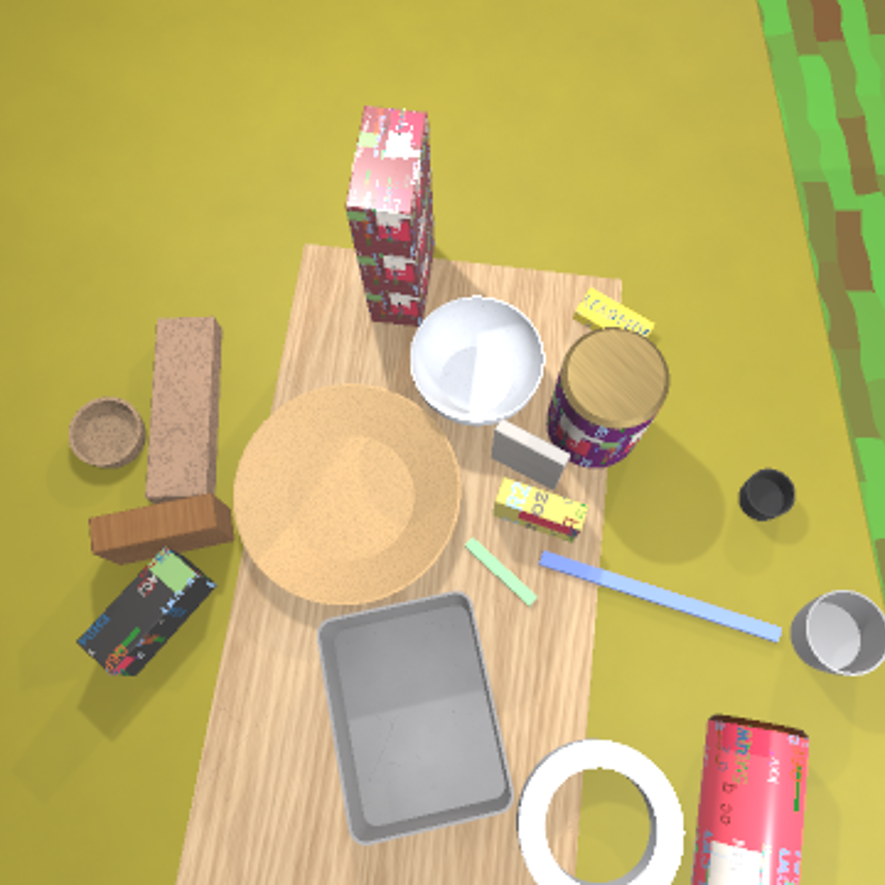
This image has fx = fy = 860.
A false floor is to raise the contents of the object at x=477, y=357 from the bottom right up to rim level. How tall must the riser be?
0.044 m.
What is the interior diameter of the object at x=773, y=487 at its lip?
0.034 m.
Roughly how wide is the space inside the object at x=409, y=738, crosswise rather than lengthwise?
0.101 m.
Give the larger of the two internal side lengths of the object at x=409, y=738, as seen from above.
0.137 m.
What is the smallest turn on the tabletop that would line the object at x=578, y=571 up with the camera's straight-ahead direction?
68°.
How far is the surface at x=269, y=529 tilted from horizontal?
31°.
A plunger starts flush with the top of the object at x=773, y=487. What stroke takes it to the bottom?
0.019 m.
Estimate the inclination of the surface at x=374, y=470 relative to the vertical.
90°.
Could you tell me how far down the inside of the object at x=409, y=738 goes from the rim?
0.070 m.
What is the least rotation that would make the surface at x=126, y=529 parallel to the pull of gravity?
89°.
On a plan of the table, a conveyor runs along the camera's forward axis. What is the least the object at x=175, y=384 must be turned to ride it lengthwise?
1°.
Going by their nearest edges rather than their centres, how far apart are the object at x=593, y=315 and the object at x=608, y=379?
0.034 m.
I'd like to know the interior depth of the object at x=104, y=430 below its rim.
0.016 m.
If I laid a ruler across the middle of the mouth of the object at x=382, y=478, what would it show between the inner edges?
0.167 m.
